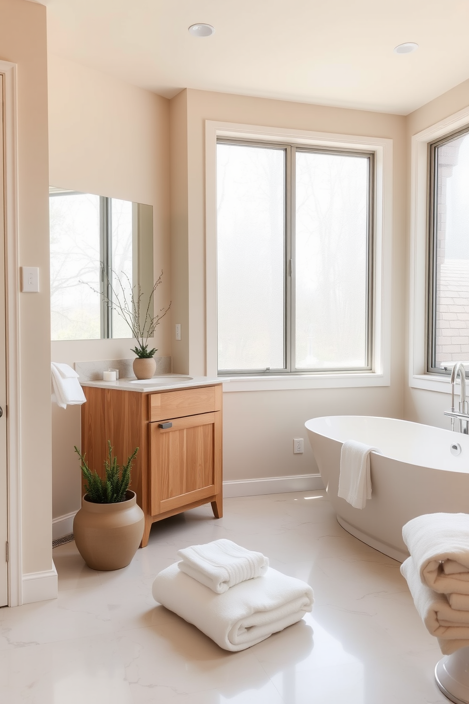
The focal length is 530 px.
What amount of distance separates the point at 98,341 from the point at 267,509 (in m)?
1.49

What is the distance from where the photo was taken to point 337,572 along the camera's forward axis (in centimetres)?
252

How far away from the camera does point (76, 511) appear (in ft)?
10.2

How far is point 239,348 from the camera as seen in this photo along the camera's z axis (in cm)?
373

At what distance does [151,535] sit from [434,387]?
2.08 meters

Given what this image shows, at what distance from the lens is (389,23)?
2.66 meters

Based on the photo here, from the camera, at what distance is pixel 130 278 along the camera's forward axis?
3373 millimetres

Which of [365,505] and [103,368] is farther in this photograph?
[103,368]

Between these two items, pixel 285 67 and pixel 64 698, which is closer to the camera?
pixel 64 698

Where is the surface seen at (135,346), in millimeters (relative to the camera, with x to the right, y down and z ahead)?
(-636, -35, 3412)

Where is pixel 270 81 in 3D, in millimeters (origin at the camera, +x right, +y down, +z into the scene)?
(225, -1678, 3303)

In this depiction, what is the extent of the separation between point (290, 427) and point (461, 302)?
1420 millimetres

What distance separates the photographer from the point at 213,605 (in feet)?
6.40

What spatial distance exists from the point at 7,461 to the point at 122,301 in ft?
4.54

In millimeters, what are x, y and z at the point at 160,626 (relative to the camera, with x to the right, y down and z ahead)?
(-290, 1069, 2070)

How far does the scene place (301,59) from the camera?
3.02 meters

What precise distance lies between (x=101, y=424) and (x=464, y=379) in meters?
2.07

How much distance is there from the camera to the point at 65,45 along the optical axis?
2832 mm

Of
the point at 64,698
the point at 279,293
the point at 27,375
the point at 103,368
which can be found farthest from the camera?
the point at 279,293

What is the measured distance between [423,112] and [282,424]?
2377 mm

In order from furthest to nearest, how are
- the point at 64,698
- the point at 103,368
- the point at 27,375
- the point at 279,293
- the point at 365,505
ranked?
the point at 279,293, the point at 103,368, the point at 365,505, the point at 27,375, the point at 64,698

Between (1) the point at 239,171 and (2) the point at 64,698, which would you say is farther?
(1) the point at 239,171

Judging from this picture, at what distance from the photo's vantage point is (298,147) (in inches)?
149
